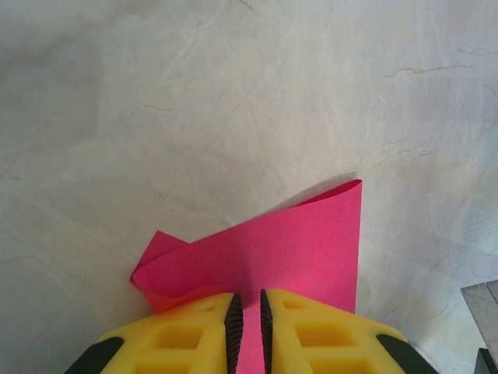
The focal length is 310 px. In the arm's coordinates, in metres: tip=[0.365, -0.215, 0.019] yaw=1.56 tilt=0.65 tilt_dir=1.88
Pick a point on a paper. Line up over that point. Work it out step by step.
Paper: at (291, 245)
Spot straight below the gripper: (244, 301)
Offset right in the image ≈ 0.018 m
Offset up in the image ≈ 0.013 m
Image right, in the arm's axes = (cos(yaw), sin(yaw)) = (cos(1.56), sin(1.56)) = (0.011, 1.000)
Image up, in the arm's axes = (-sin(yaw), cos(yaw)) = (-1.000, 0.011)
Move = offset right * image right + offset up * image up = 0.018 * (0.011, 1.000) + 0.013 * (-1.000, 0.011) = (-0.013, 0.018) m
New position = tip + move = (0.365, -0.215) + (-0.013, 0.018) = (0.352, -0.197) m
Distance to move = sqrt((-0.013)^2 + 0.018^2) = 0.022 m
Already lined up (within 0.02 m)? 0.022 >= 0.02, so no
